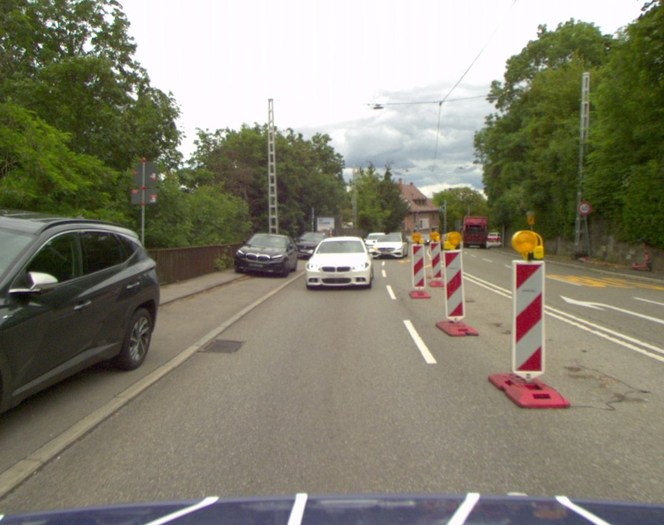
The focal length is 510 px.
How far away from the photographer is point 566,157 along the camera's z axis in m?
26.7

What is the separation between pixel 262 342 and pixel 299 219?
33292 mm

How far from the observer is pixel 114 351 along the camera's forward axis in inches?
200

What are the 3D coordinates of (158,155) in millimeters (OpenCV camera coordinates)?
(-6259, -3815, 17534)

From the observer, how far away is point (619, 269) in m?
22.0

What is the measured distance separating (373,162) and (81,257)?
7495 cm

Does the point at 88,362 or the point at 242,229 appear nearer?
the point at 88,362

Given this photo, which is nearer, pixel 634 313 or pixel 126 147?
pixel 634 313

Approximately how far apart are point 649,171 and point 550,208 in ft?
41.5

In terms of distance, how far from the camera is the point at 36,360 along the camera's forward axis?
12.6 feet

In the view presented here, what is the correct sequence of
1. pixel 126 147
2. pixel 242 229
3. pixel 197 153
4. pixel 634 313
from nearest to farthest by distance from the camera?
pixel 634 313 < pixel 126 147 < pixel 242 229 < pixel 197 153

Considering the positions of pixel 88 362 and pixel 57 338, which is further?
pixel 88 362

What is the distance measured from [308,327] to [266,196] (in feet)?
89.4

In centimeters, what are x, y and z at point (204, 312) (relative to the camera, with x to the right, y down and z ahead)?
(-266, 101, 1034)

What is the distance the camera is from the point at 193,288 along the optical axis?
13.5 metres

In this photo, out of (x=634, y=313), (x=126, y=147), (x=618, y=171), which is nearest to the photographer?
(x=634, y=313)

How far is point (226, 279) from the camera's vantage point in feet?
52.0

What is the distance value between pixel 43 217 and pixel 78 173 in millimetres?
1425

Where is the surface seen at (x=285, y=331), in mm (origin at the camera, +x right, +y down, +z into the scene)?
(-846, 1181, 8853)

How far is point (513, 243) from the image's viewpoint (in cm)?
4882

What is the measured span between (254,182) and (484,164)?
3560cm

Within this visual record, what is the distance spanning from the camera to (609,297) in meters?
13.3

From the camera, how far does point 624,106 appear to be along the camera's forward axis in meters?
21.7
